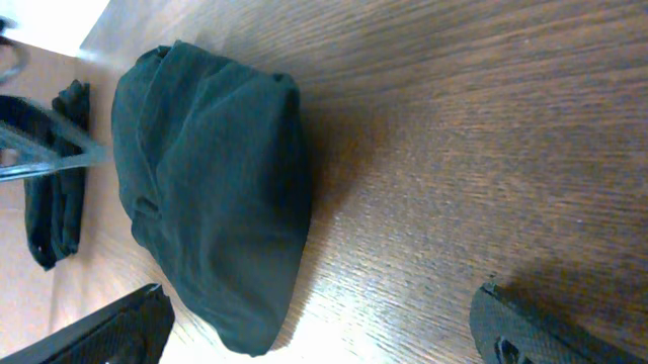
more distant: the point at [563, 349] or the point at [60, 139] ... The point at [60, 139]
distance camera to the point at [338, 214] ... 14.3 centimetres
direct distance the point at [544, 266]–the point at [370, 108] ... 8.2 centimetres
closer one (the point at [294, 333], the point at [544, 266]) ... The point at [544, 266]
